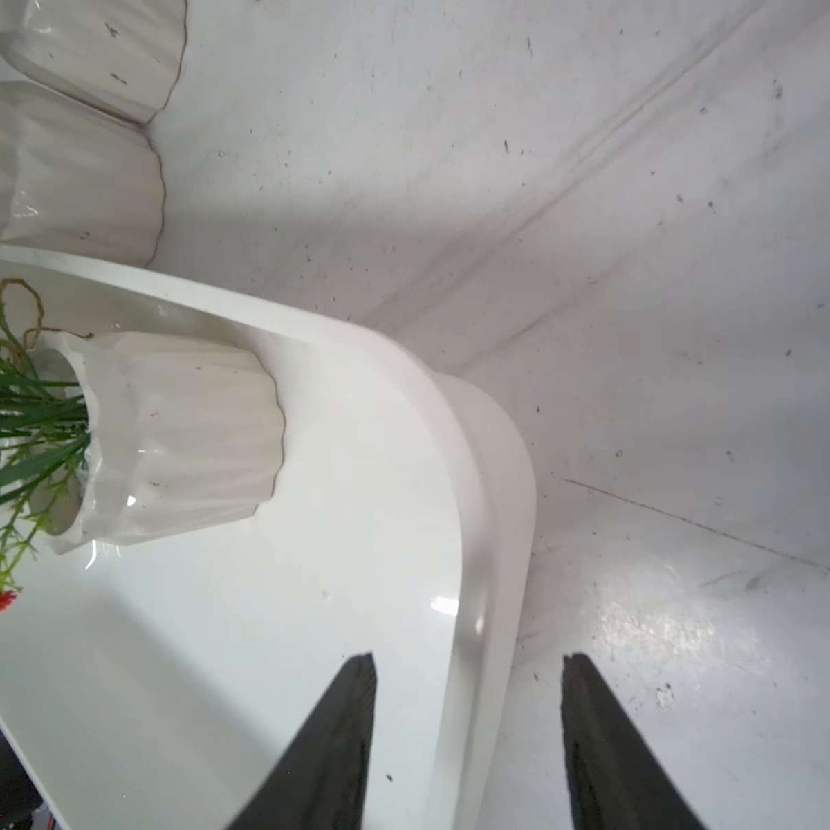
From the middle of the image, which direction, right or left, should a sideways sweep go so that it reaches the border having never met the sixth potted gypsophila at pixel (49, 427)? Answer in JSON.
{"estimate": "right"}
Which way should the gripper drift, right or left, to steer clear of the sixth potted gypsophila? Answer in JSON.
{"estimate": "right"}
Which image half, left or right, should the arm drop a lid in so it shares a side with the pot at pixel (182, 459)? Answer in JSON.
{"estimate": "left"}
